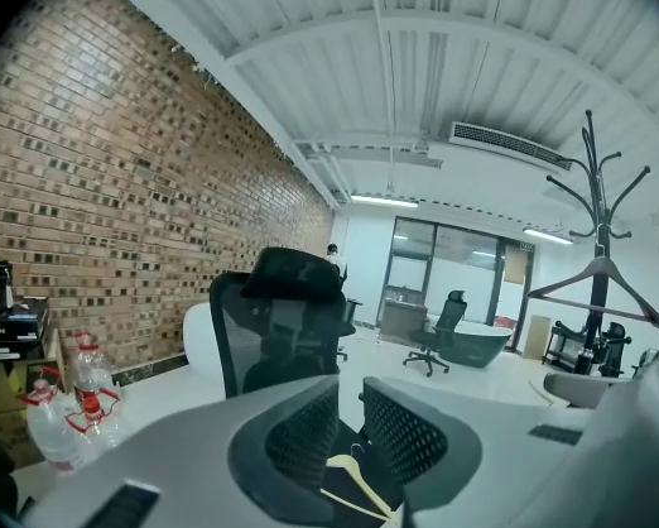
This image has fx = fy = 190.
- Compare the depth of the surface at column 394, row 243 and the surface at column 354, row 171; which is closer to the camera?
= surface at column 354, row 171
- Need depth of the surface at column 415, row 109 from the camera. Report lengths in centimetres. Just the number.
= 216
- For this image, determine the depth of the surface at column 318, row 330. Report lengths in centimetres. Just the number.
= 89
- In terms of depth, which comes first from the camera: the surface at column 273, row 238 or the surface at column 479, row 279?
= surface at column 273, row 238
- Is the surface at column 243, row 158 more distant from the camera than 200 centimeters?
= yes
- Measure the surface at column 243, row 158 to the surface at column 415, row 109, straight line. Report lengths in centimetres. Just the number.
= 246
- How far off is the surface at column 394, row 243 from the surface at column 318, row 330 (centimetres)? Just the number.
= 552
